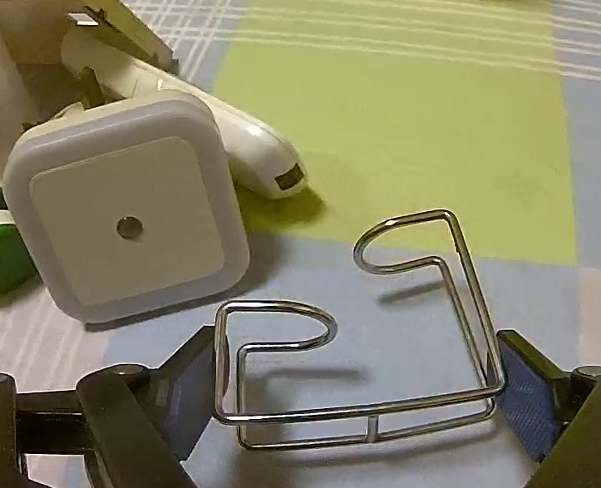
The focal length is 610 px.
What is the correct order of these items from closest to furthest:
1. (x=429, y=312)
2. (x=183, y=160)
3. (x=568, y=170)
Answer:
(x=183, y=160) → (x=429, y=312) → (x=568, y=170)

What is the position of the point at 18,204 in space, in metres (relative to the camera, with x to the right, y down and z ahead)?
(-0.080, -0.010, 0.163)

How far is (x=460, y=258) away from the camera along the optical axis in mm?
201

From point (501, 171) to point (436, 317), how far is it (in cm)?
6.5

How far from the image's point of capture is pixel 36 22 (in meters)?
0.211

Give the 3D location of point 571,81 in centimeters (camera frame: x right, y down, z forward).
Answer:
(11.5, -6.9, 24.2)

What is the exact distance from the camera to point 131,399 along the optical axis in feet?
0.300

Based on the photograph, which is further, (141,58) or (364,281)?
(141,58)

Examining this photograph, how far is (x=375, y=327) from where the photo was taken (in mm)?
191

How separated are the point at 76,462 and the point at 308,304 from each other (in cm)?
8.6

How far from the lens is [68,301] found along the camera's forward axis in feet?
0.609

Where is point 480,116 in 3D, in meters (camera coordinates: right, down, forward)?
(0.070, -0.050, 0.235)

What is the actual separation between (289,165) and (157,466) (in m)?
0.132

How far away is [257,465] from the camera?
17.1 cm

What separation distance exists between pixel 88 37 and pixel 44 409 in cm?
16.4

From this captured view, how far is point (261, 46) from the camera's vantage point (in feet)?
0.873

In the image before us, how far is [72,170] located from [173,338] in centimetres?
6.3

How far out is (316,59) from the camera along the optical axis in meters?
0.258

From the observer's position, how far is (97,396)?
0.092m

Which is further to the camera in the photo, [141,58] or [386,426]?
[141,58]

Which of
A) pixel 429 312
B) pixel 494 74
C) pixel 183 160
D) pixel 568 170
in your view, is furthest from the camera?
pixel 494 74

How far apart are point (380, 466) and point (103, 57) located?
164 mm

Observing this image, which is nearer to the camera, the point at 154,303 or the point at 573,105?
the point at 154,303
